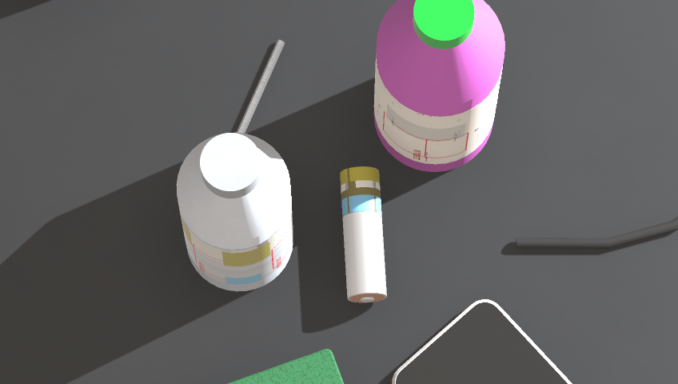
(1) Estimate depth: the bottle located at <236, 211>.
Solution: around 1.49 m
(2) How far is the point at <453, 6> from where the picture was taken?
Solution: around 1.47 m
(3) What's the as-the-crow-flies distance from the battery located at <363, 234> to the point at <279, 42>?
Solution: around 0.12 m
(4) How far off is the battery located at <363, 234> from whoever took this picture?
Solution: around 1.59 m
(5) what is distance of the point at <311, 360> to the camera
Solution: around 1.56 m
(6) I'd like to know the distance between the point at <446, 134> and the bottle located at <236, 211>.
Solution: around 0.13 m
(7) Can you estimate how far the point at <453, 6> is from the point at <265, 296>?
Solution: around 0.22 m
